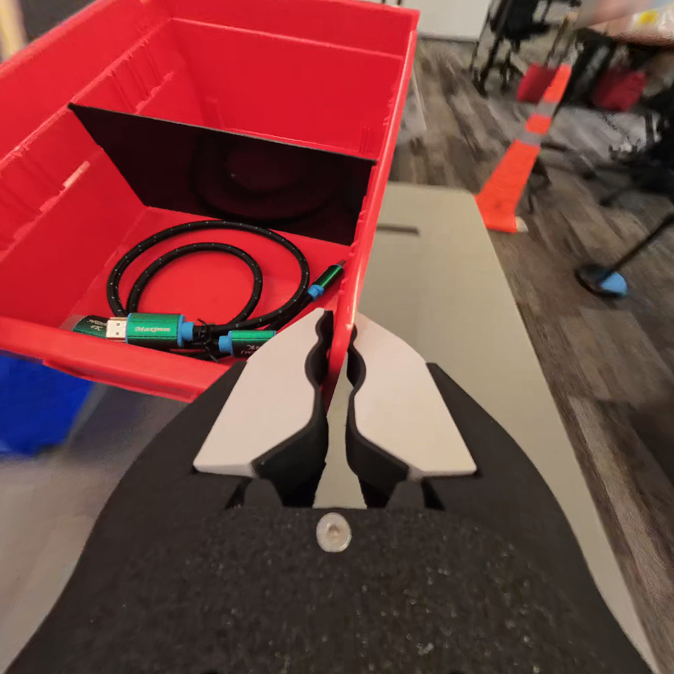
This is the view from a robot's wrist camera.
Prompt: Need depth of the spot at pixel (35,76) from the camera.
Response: about 6.4 inches

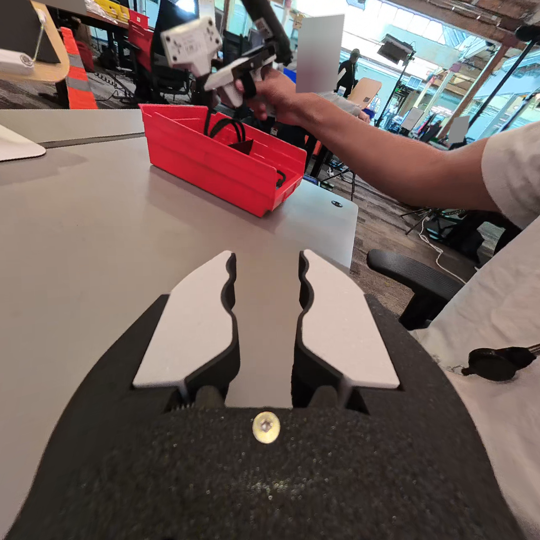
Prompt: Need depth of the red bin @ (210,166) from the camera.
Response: about 16.5 inches

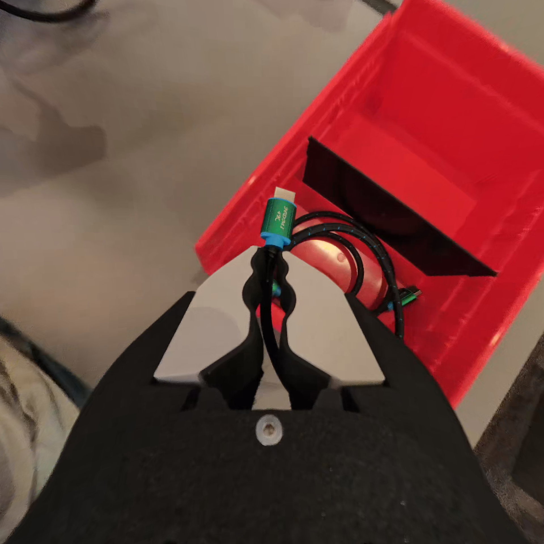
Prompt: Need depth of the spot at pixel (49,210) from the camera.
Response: about 10.4 inches

